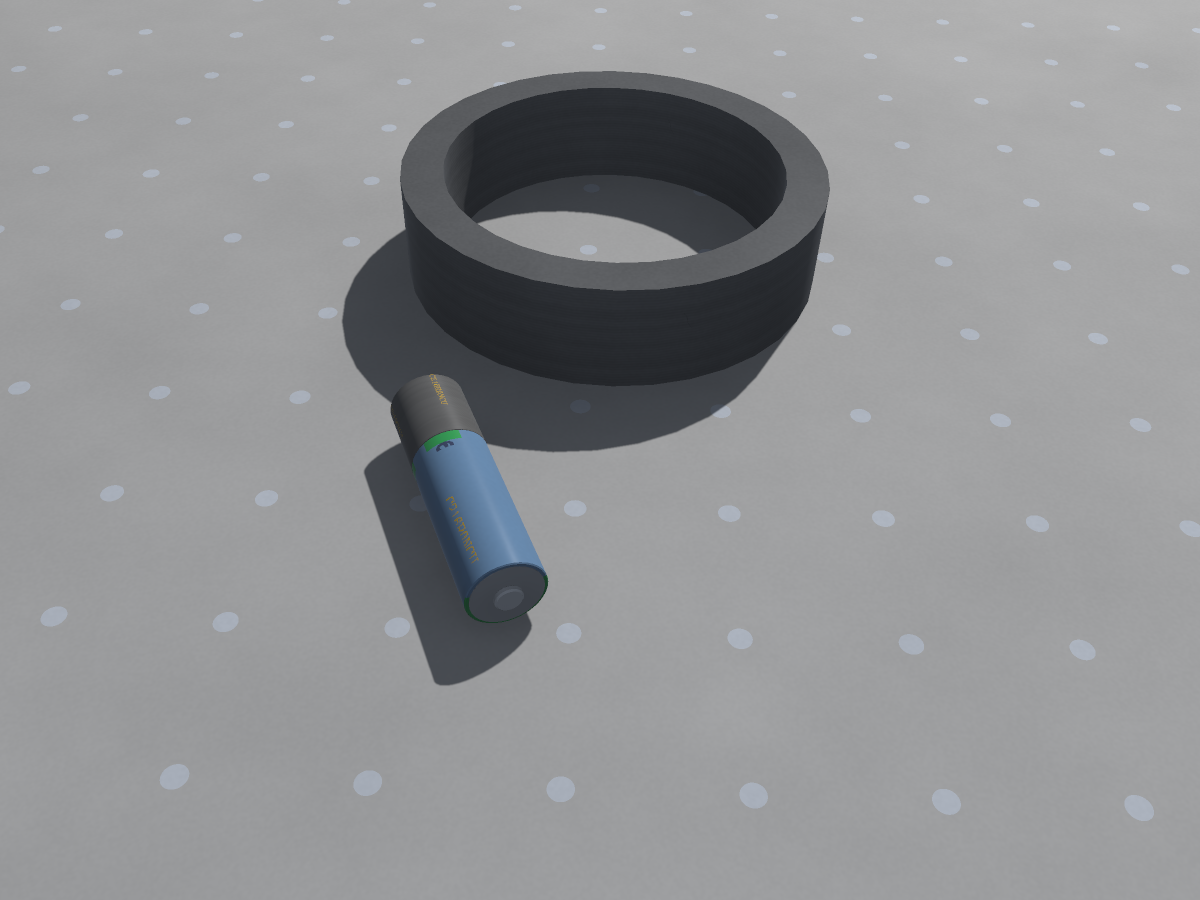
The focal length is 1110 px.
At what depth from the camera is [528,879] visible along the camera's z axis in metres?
0.153

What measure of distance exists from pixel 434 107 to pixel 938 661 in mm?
214

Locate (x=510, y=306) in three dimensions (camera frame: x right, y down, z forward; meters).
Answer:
(-0.018, -0.029, 0.222)

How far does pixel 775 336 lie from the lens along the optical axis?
9.45 inches

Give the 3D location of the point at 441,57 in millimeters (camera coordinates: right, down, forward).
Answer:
(-48, -120, 339)

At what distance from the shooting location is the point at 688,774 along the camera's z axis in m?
0.165

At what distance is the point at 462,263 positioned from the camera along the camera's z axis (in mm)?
222

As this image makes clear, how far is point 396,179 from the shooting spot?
287 millimetres

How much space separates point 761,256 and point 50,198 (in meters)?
0.178

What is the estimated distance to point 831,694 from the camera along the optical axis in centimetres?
17.6

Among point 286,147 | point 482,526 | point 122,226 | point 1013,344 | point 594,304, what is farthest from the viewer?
point 286,147

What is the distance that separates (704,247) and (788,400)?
0.187ft

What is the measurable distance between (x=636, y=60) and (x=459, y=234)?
14.4 cm

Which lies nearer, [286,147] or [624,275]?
[624,275]

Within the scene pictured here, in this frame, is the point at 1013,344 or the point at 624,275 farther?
the point at 1013,344

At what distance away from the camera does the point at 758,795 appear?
163mm

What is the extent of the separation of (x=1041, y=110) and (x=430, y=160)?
0.186m

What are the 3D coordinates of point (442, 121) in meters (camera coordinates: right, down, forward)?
(-0.037, -0.077, 0.260)

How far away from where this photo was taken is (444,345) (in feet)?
0.780

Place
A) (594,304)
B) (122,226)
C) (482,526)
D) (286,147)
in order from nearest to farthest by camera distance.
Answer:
(482,526), (594,304), (122,226), (286,147)

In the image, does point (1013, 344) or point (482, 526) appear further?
point (1013, 344)

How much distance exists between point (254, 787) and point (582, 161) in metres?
0.182

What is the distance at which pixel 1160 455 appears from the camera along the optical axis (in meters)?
0.218
